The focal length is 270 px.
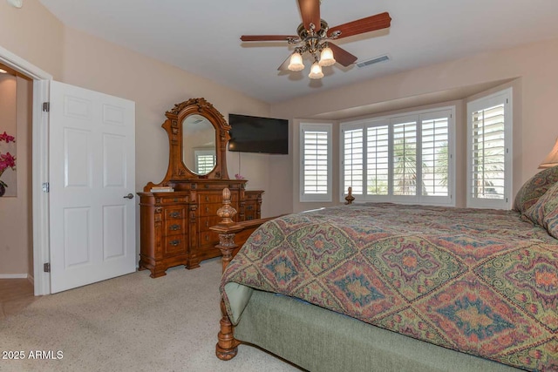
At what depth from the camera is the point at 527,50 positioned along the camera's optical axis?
3143 mm

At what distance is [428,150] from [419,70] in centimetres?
121

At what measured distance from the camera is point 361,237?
1.25 metres

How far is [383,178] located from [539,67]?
7.57 ft

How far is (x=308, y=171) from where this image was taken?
17.0ft

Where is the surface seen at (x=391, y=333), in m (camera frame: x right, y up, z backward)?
(0.50, -0.65, -1.19)

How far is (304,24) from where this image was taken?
2072mm

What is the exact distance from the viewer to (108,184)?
3.08 meters

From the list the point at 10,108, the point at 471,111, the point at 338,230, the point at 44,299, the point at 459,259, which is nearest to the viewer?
the point at 459,259

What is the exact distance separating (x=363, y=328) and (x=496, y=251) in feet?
2.11

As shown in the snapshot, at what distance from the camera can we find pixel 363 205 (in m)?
2.79

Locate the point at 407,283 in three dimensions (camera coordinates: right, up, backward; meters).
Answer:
(0.52, -0.40, -1.09)

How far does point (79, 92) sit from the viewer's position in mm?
2832

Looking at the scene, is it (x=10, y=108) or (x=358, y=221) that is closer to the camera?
(x=358, y=221)

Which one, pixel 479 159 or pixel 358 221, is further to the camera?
pixel 479 159

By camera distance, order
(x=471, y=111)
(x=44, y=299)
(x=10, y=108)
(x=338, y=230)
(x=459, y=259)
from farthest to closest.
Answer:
(x=471, y=111)
(x=10, y=108)
(x=44, y=299)
(x=338, y=230)
(x=459, y=259)

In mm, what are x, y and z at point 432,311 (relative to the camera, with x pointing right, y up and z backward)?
(591, -485, -1038)

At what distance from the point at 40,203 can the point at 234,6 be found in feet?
8.73

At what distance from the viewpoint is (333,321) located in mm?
1319

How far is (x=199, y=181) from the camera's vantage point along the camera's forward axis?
3.58 metres

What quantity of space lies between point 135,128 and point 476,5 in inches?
155

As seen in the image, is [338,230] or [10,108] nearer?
[338,230]

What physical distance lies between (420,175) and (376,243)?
3609mm
